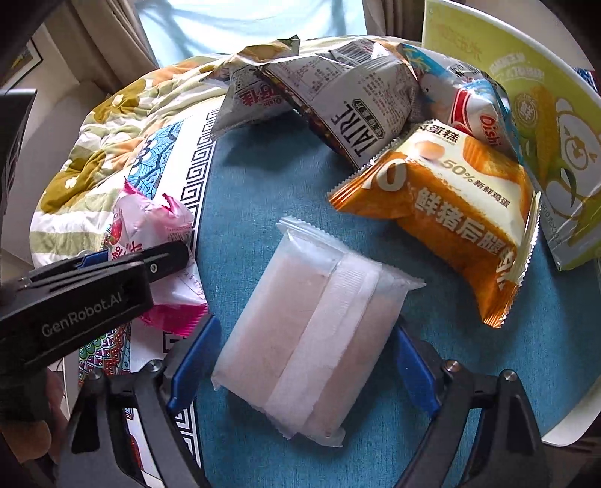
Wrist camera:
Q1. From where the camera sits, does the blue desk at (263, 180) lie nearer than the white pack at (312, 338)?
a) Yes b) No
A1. b

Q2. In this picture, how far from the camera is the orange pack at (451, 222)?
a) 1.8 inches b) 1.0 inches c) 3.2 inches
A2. c

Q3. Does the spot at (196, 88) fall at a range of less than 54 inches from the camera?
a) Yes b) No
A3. a

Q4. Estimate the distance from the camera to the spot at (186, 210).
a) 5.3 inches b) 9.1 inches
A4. a

